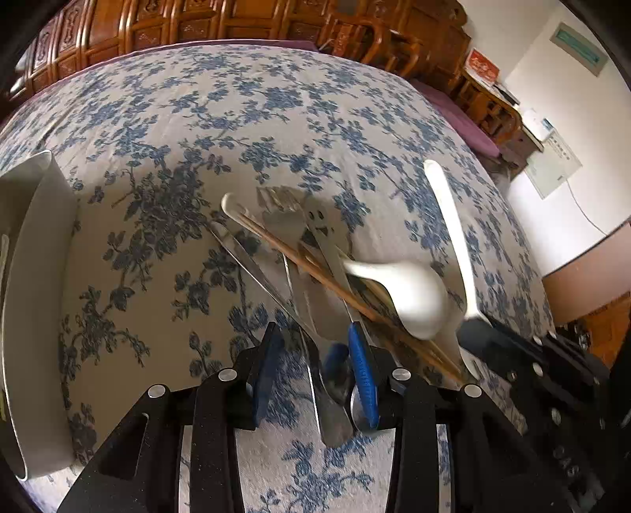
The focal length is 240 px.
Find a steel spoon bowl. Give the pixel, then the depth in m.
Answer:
(335,410), 0.117 m

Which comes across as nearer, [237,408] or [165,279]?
[237,408]

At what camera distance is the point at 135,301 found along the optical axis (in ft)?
0.363

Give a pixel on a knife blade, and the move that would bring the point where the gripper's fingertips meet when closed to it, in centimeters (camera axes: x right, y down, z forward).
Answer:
(252, 264), offset (-3.7, -3.7, 1.1)

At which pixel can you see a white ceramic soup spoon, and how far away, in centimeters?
(409, 291), 13.7 centimeters

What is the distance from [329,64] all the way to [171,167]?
0.395 m

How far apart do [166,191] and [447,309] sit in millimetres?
212

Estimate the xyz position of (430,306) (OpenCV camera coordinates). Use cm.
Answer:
(7.1, 2.3, 13.6)

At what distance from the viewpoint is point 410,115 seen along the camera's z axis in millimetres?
320

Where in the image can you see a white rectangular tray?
(43, 253)

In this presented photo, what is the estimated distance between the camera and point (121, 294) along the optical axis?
0.357 ft

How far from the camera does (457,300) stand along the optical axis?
0.178 metres

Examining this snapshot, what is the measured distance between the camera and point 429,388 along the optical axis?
0.226ft

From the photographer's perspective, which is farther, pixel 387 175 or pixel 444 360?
pixel 387 175

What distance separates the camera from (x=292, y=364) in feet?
0.407

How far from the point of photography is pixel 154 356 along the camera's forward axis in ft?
0.337

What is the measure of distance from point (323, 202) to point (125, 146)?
0.193 meters

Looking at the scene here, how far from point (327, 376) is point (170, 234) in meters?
0.127

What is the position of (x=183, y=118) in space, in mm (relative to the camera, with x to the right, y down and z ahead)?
(-130, -149, 181)

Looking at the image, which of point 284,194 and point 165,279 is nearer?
point 165,279

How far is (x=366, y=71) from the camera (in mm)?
385
